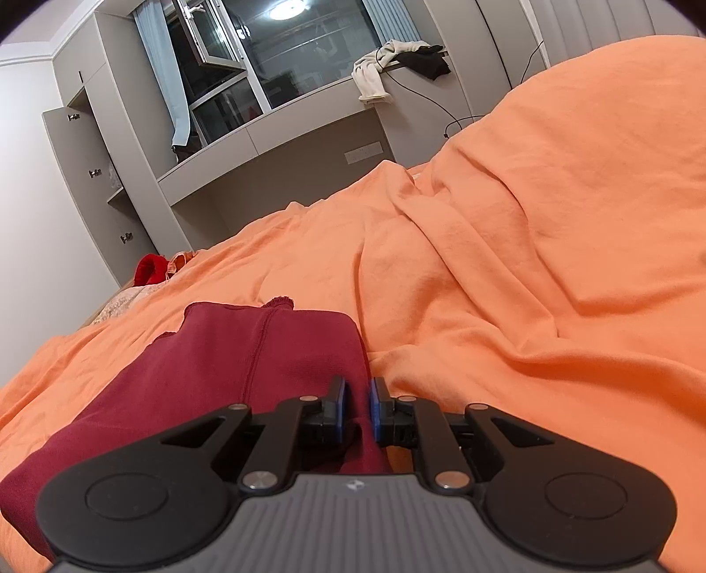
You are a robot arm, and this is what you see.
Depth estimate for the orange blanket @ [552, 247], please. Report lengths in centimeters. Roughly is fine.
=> Its depth is about 22 centimeters.
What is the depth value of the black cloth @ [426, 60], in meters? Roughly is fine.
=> Close to 1.25 meters.
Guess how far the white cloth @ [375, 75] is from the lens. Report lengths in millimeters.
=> Looks like 1304 millimeters.
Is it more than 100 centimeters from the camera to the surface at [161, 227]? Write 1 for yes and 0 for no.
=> 1
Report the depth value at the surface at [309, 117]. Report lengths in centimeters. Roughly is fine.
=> Close to 149 centimeters.
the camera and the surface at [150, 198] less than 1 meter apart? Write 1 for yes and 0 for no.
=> 0
